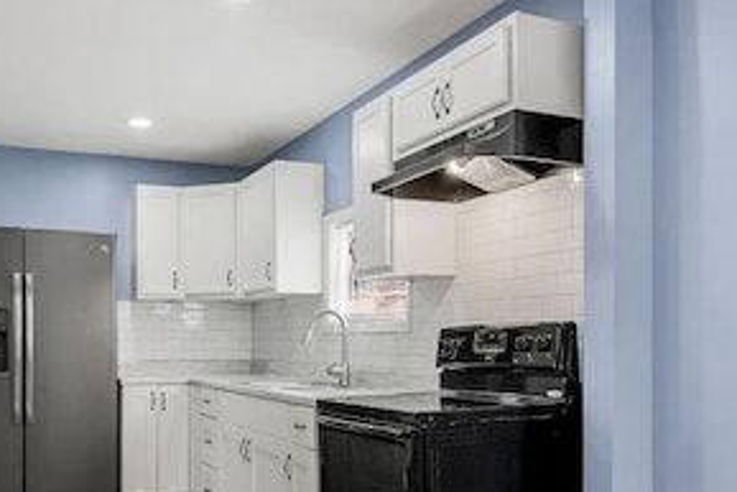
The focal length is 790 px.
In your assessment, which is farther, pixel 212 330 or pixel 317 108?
pixel 212 330

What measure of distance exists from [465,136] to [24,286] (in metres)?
2.98

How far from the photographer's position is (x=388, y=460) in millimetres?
2629

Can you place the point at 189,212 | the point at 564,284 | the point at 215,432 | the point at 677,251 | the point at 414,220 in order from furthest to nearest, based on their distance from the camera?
the point at 189,212 > the point at 215,432 > the point at 414,220 > the point at 564,284 > the point at 677,251

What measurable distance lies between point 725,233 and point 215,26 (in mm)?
2203

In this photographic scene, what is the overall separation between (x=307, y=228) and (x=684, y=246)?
270 cm

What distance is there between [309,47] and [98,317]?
7.16 feet

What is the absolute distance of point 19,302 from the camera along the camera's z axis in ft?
14.8

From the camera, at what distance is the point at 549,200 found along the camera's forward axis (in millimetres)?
3123

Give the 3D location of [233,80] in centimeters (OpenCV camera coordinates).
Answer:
(-71, -86, 414)

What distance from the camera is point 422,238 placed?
366 centimetres

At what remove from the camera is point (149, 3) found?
3188 mm

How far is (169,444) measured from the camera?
4.98 metres

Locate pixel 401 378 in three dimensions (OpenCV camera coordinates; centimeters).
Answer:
(16, 68, 406)

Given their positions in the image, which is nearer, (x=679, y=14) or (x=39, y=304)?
(x=679, y=14)

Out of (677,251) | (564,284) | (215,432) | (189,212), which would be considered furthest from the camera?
(189,212)

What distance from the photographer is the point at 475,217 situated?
3.57m

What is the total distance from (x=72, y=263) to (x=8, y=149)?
1.21 meters

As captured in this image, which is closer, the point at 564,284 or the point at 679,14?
the point at 679,14

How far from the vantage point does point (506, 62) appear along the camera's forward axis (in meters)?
2.68

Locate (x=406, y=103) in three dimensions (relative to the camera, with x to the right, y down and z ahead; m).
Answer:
(0.14, -0.56, 3.24)

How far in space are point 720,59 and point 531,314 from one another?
116 cm

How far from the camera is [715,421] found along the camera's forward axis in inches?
91.2
